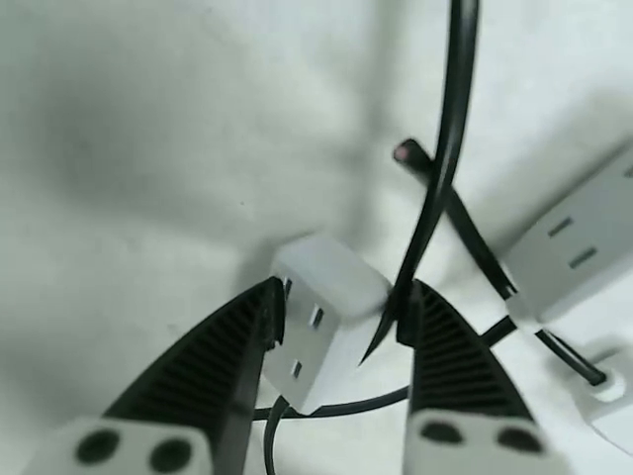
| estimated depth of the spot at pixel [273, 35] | 0.08 meters |
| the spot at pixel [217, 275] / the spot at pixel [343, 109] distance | 0.06 meters |
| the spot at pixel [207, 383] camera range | 0.09 meters |
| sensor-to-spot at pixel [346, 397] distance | 0.17 meters |
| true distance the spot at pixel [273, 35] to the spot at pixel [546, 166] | 0.06 meters |
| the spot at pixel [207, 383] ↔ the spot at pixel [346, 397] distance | 0.09 meters |
